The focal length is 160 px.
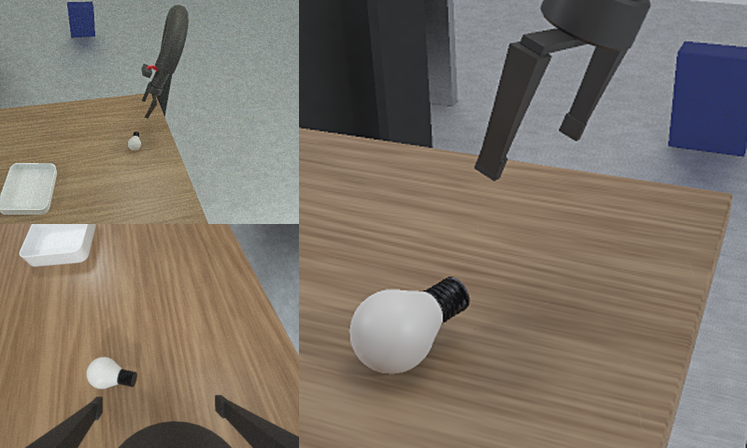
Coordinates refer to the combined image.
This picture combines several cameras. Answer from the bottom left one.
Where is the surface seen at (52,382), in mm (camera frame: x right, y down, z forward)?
(-190, 92, 304)

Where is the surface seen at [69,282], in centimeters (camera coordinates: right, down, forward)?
(-20.2, -13.3, 39.1)

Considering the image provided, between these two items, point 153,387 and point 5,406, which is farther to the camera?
point 5,406

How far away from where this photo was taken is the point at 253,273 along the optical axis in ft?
1.055

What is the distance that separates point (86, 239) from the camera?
404 millimetres

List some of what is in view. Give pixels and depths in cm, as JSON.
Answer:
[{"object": "tray", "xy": [57, 243], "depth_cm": 44.8}, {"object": "bulb", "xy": [109, 374], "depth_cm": 24.6}]

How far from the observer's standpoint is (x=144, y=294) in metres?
0.344

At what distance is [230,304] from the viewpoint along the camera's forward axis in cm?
30.5

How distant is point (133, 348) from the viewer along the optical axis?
0.995 feet

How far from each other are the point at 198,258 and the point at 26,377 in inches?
17.84

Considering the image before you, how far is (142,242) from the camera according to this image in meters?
0.401

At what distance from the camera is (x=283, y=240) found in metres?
1.298

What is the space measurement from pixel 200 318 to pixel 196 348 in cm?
6.3

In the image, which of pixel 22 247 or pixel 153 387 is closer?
pixel 153 387

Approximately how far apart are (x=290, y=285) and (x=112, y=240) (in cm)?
136.0

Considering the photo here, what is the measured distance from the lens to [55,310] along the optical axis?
14.45 inches

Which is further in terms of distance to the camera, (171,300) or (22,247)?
(22,247)

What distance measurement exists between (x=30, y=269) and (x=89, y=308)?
0.241 metres
